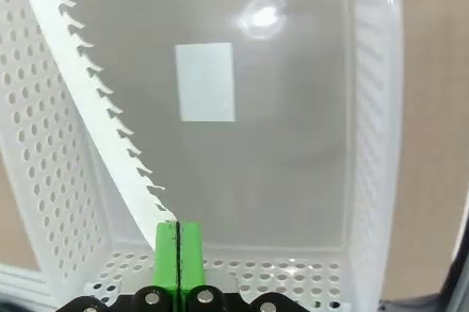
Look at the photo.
how long is the thing, the tiny white label at x=204, y=63
Reply in plain English.
That's around 49 mm.
is the tiny white label at x=204, y=63 over 70 mm wide
No
